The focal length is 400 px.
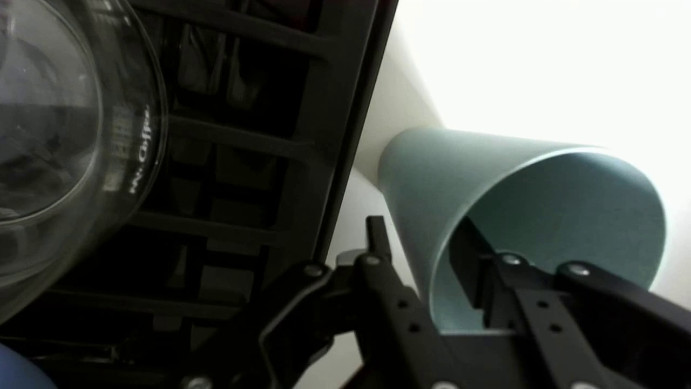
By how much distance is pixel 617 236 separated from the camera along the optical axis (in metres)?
0.166

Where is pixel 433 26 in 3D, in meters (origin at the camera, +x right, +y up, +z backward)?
(0.053, 0.104, -0.243)

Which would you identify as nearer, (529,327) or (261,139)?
(529,327)

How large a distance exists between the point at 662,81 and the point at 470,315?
240mm

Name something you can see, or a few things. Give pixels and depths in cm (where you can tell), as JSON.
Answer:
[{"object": "counter", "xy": [519, 65], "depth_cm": 26.0}, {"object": "cup", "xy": [431, 173]}]

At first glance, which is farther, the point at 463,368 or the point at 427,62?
the point at 427,62

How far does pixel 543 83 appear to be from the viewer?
0.267 m

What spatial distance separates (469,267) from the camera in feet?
0.476

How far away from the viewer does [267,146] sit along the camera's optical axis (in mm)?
202

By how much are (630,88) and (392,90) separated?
17.2 cm

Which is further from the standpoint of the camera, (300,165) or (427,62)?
(427,62)

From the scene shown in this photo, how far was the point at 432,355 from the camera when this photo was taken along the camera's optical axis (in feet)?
0.253

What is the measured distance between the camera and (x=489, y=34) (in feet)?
0.822

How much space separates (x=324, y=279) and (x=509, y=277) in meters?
0.054

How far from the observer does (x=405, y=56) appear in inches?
9.64

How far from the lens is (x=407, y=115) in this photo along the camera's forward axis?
25.5cm

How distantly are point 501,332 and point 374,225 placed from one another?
0.069 m

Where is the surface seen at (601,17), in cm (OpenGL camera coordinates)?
(16.5, 11.7, -25.9)
